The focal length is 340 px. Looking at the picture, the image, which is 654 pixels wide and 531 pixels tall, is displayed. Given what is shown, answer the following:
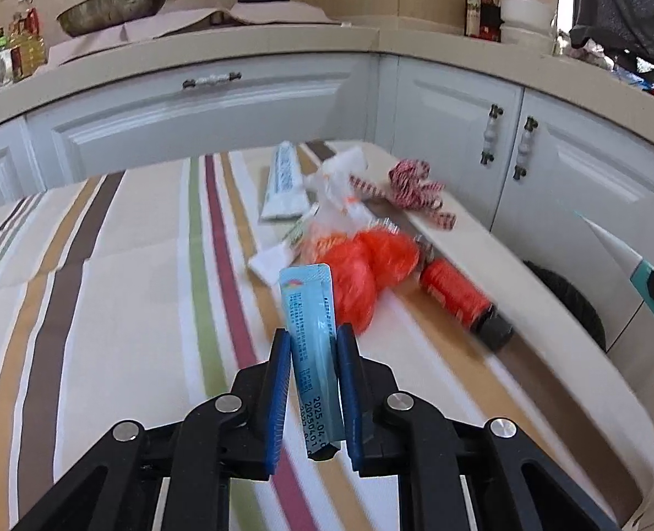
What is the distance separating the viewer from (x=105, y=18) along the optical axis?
0.502 m

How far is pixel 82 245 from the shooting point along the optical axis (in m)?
0.261

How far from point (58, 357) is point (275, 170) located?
26.7 centimetres

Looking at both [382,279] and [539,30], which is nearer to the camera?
[382,279]

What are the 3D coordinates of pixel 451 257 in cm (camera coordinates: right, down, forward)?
(10.0, -0.6, 25.9)

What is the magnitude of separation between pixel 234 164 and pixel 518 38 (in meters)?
0.900

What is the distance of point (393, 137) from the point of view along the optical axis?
0.807 metres

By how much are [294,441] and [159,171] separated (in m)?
0.382

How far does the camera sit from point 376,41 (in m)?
0.673

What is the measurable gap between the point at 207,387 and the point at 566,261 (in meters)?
0.594

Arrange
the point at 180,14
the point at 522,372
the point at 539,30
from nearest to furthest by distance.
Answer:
the point at 522,372
the point at 180,14
the point at 539,30

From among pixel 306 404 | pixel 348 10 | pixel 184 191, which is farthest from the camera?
pixel 348 10

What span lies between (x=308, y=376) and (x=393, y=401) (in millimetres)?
39

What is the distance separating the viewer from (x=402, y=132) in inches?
30.25

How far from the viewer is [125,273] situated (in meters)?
0.232

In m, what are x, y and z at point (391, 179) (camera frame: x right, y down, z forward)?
(0.067, -0.087, 0.333)

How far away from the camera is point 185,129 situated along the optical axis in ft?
1.996

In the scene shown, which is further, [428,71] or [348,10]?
[348,10]

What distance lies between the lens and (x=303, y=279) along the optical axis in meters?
0.130

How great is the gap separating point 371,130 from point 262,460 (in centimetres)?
88.9

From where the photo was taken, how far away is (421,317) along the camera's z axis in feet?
0.685

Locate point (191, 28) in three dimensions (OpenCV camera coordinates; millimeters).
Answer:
(-273, -483, 524)
